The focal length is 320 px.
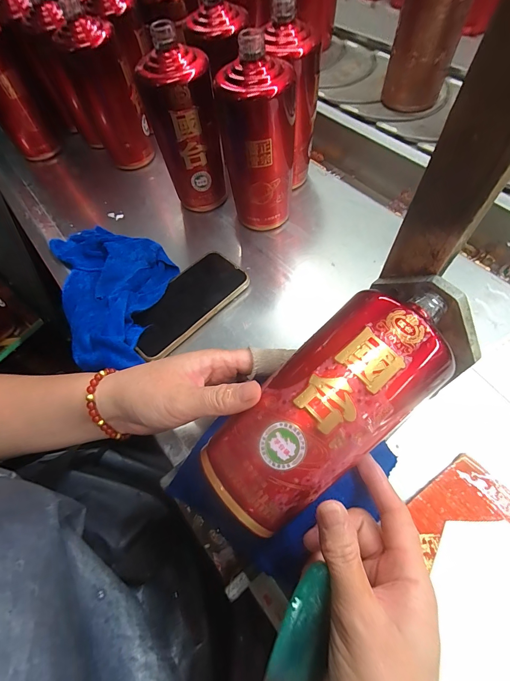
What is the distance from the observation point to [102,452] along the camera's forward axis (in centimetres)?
37.4

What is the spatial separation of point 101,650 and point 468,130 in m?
0.372

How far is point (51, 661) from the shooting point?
0.159 m

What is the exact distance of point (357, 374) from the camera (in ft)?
0.623

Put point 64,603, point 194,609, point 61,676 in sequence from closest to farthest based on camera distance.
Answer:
point 61,676
point 64,603
point 194,609

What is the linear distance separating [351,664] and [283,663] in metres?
0.037

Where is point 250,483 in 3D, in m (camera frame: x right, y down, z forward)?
(-0.003, 0.085, 0.189)

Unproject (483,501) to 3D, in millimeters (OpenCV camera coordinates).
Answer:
(190, 134, 263)

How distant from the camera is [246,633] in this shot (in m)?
0.289

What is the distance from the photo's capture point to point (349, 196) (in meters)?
0.459

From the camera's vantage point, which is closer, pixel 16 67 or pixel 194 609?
pixel 194 609

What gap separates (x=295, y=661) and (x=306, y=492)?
7.5 cm

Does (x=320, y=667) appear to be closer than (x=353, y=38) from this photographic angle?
Yes

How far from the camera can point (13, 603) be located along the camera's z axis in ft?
0.534

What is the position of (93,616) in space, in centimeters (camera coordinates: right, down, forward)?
(-11.0, 18.8, 21.6)

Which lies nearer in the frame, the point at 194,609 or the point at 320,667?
the point at 320,667

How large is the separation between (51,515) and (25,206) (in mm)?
495

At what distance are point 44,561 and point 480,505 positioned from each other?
1.047ft

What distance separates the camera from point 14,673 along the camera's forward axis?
14.8cm

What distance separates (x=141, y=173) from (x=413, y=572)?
2.043 feet

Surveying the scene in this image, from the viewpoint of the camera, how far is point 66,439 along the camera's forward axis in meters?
0.265

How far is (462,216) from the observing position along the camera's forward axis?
187 mm

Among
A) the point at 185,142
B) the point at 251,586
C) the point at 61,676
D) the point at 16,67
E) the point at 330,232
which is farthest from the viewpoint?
the point at 16,67
